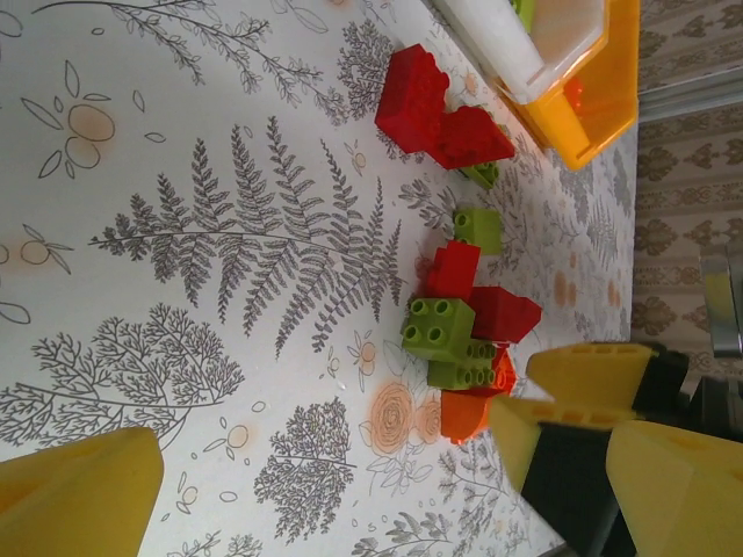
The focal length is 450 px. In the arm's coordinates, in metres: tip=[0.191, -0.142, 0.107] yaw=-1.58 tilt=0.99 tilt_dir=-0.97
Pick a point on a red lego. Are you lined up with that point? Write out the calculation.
Red lego: at (411, 105)
Spot straight below the gripper: (163, 390)
Error right in the image ≈ 0.119 m
Error up in the image ≈ 0.133 m
Image right, in the arm's axes = (cos(yaw), sin(yaw)) = (cos(-1.58), sin(-1.58)) = (-0.009, -1.000)
Image up, in the arm's axes = (-sin(yaw), cos(yaw)) = (1.000, -0.009)
Move = error right × image right + error up × image up = 0.119 × (-0.009, -1.000) + 0.133 × (1.000, -0.009) = (0.132, -0.120) m
Target = tip + move = (0.191, -0.142) + (0.132, -0.120) = (0.323, -0.262) m
Distance to move = √(0.132² + (-0.120)²) = 0.178 m
Lined up (within 0.02 m)? 0.178 ≥ 0.02, so no
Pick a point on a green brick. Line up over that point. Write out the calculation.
Green brick: at (437, 331)
Spot straight below the gripper: (163, 390)
Error right in the image ≈ 0.141 m
Error up in the image ≈ 0.013 m
Image right, in the arm's axes = (cos(yaw), sin(yaw)) = (cos(-1.58), sin(-1.58)) = (-0.009, -1.000)
Image up, in the arm's axes = (-sin(yaw), cos(yaw)) = (1.000, -0.009)
Move = error right × image right + error up × image up = 0.141 × (-0.009, -1.000) + 0.013 × (1.000, -0.009) = (0.012, -0.141) m
Target = tip + move = (0.191, -0.142) + (0.012, -0.141) = (0.203, -0.283) m
Distance to move = √(0.012² + (-0.141)²) = 0.142 m
Already lined up (within 0.02 m)? 0.142 ≥ 0.02, so no
